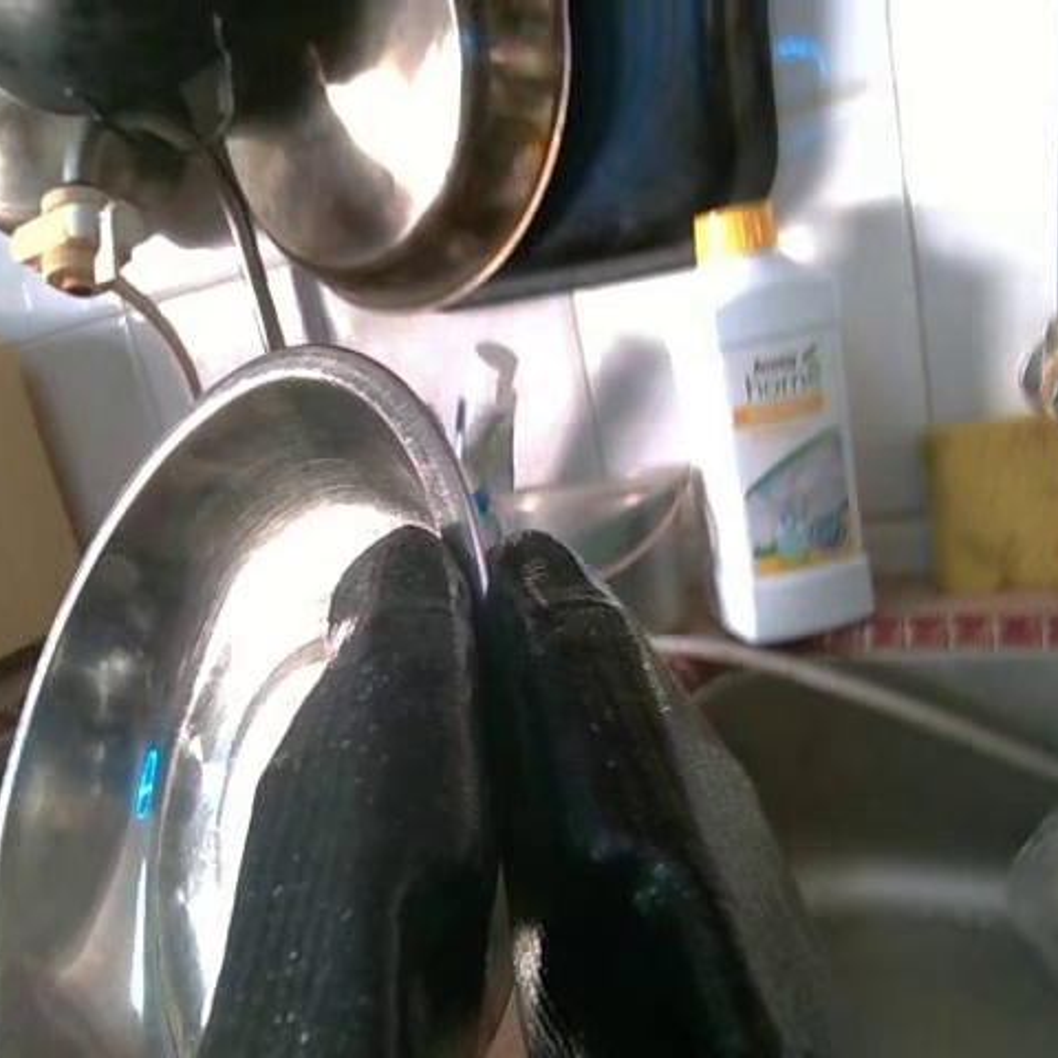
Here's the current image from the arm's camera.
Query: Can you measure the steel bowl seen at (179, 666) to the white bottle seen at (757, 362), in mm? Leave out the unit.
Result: 339
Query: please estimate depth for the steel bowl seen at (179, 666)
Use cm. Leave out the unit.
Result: 20.5
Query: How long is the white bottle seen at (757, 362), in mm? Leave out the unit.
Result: 222
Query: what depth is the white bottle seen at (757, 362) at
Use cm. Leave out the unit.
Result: 43.4
